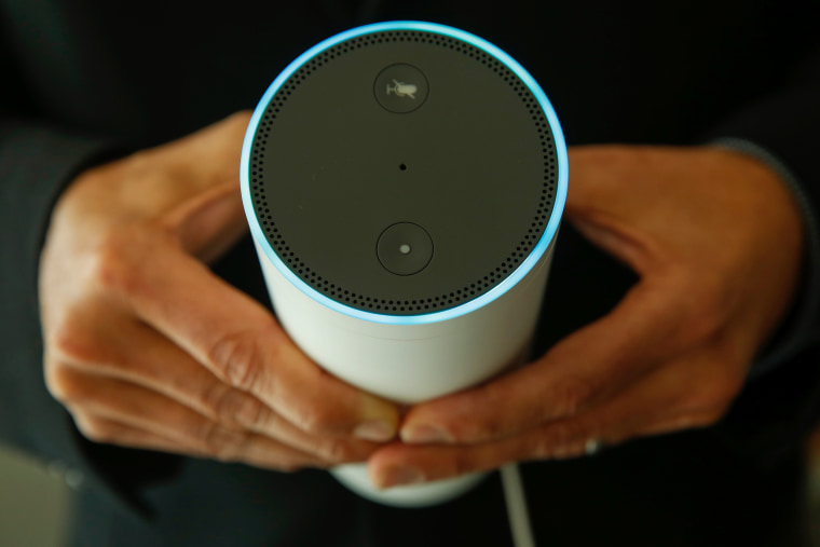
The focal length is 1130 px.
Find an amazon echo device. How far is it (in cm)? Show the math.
Position in the image: (407, 213)
Opposite edges: (397, 22), (420, 504)
Span in the image = sqrt((420 - 397)^2 + (504 - 22)^2) = 483 px
Physical span: about 13.5 cm
Distance from the camera = focal length * physical span / span in the image = 1130 * 13.5 / 483 = 31.6 cm
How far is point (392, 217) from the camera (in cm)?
31.1
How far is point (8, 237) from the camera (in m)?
0.446
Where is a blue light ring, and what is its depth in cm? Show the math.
Position in the image: (473, 302)
Opposite edges: (243, 150), (563, 192)
Span in the image = sqrt((563 - 243)^2 + (192 - 150)^2) = 323 px
Physical span: about 8.9 cm
Distance from the camera = focal length * physical span / span in the image = 1130 * 8.9 / 323 = 31.1 cm
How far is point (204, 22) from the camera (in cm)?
43.4
